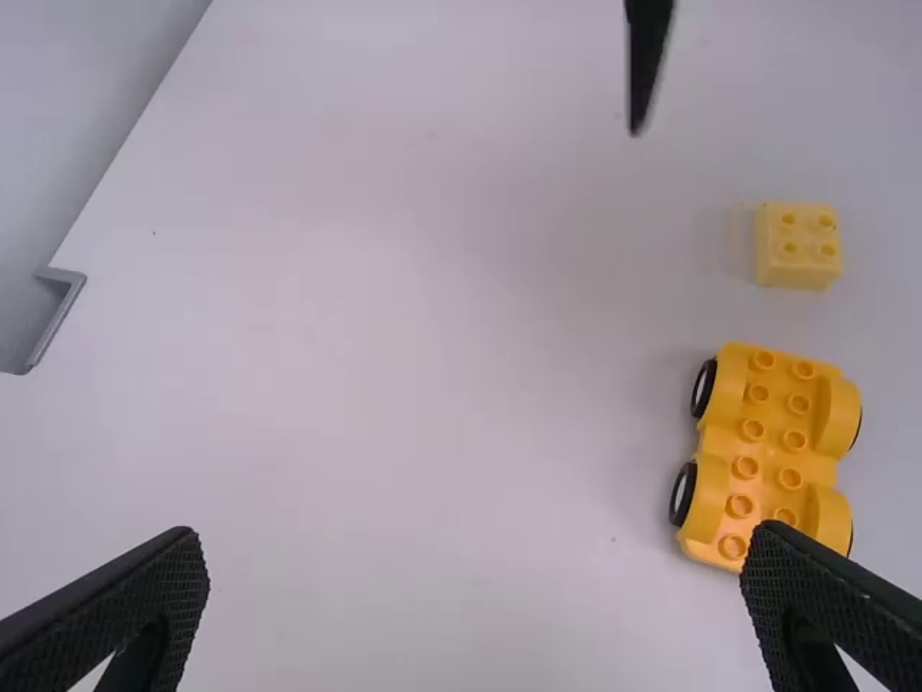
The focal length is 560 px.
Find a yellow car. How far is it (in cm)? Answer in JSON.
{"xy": [762, 446], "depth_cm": 22.9}
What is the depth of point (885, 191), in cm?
29.6
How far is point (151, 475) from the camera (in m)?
0.275
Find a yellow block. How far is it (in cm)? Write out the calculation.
Pixel: (798, 248)
Edges: (797, 202), (797, 289)
Apparent size = 289 - 202 = 87 px
Actual size ≈ 4.3 cm
Depth = focal length × actual size / apparent size = 560 × 4.3 / 87 = 27.7 cm
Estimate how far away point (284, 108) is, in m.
0.371
